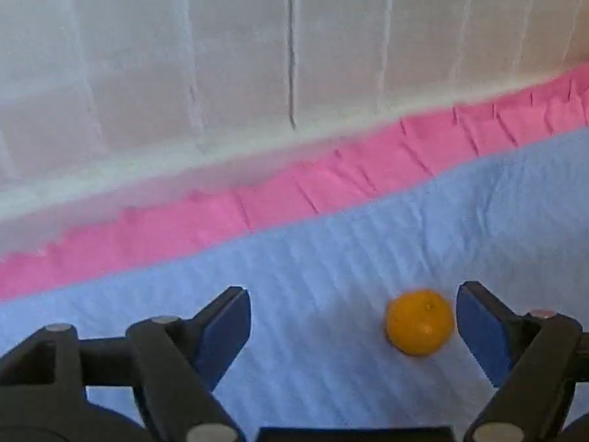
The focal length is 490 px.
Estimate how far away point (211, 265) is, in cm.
30.7
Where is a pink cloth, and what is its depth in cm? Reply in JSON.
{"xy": [412, 150], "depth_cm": 40.0}
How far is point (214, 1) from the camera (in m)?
0.297
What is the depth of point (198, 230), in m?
0.327
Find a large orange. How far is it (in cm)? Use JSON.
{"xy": [419, 319], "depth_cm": 26.7}
